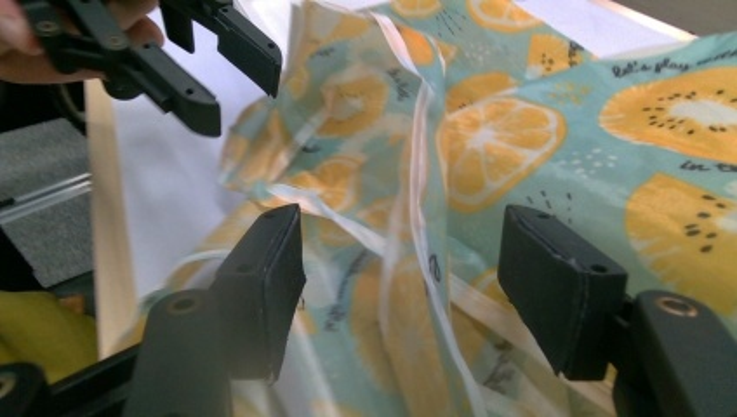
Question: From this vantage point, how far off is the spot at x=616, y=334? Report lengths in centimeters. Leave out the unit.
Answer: 6.9

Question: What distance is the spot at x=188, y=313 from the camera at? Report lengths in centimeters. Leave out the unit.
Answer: 6.0

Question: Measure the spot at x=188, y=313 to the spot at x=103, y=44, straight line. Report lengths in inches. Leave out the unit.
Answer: 5.2

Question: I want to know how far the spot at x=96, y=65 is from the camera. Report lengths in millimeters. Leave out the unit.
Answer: 146

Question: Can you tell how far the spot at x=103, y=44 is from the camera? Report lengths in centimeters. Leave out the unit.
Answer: 13.9

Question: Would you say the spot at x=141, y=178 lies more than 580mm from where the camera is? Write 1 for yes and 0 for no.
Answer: 0

